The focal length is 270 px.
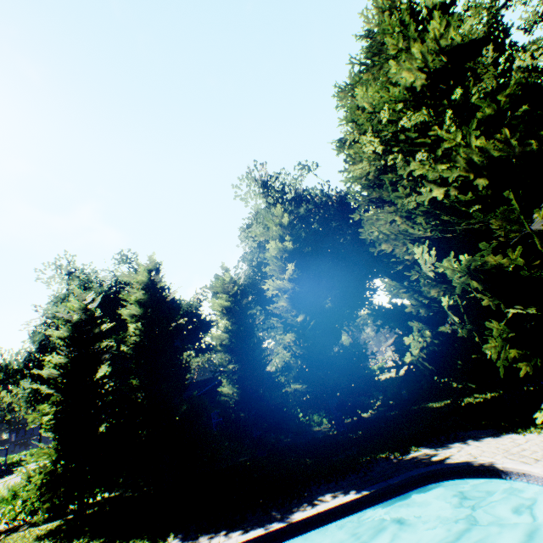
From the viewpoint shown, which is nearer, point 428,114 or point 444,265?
point 444,265

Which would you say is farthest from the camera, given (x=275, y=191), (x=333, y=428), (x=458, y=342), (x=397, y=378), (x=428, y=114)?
(x=275, y=191)

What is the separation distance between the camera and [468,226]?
13.2m

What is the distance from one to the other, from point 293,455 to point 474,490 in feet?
28.6

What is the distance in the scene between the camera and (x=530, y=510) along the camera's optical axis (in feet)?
25.0

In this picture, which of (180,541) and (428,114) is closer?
(180,541)

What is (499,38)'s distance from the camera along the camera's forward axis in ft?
38.5

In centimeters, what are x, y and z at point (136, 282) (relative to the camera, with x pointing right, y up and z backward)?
(-926, -78, -1858)

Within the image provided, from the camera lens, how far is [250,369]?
1658 cm

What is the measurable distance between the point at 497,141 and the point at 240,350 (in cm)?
1726

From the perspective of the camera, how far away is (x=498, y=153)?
1087 centimetres

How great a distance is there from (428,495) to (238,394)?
447 inches

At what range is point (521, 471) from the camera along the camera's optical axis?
7.74 metres

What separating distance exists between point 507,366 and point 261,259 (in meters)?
19.8

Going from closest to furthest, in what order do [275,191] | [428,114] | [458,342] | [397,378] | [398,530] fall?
[398,530], [458,342], [428,114], [397,378], [275,191]

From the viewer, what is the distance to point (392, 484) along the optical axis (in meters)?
8.79

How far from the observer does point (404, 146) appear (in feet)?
44.1

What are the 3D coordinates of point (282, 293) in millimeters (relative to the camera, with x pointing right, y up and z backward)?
(711, -1451, -18203)

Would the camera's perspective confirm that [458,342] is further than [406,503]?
Yes

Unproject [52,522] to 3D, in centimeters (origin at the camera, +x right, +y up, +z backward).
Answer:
(-1147, -1311, -1420)

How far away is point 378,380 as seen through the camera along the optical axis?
16781 millimetres

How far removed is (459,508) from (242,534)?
270 inches

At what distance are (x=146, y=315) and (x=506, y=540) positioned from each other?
60.5ft
